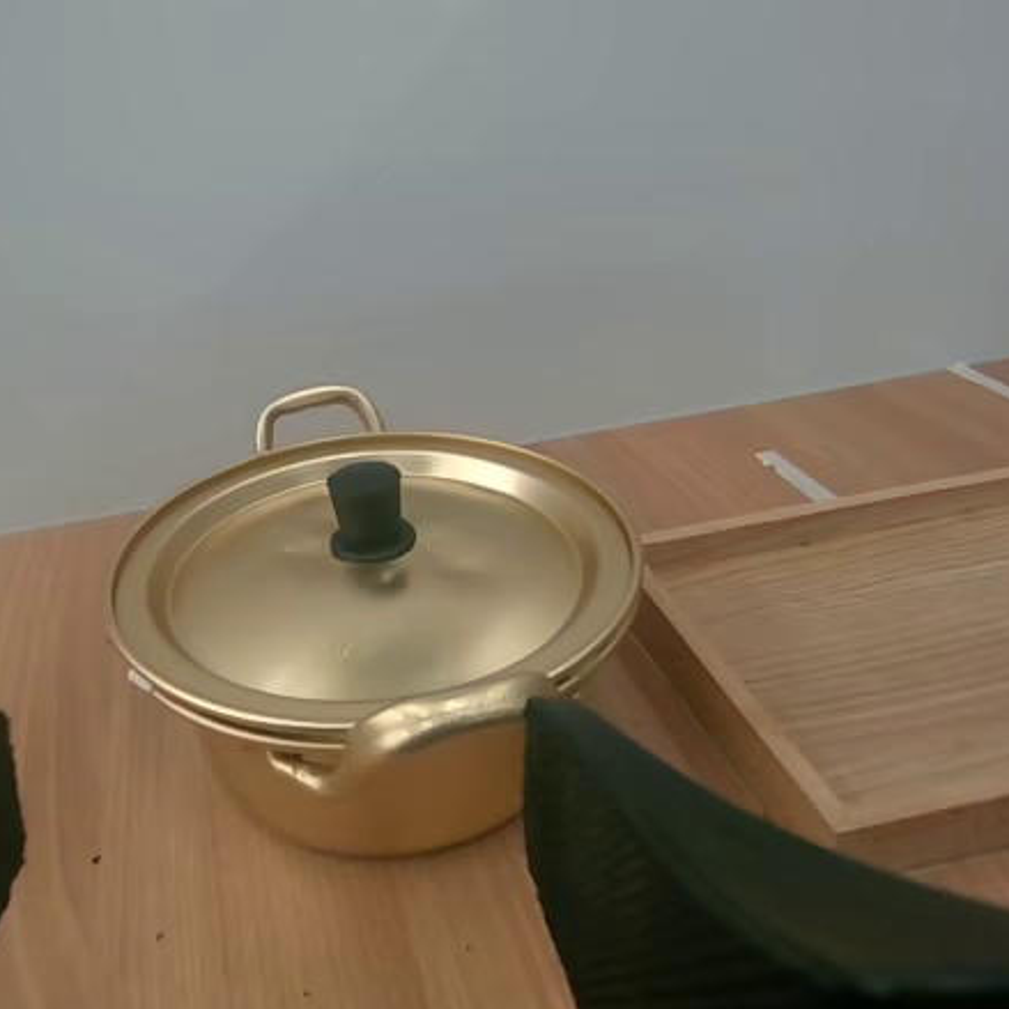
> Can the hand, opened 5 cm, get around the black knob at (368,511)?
yes
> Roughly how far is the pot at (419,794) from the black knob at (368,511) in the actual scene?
about 8.6 cm
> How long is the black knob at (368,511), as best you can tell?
about 3.3 cm
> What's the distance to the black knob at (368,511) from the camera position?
about 27.7 cm
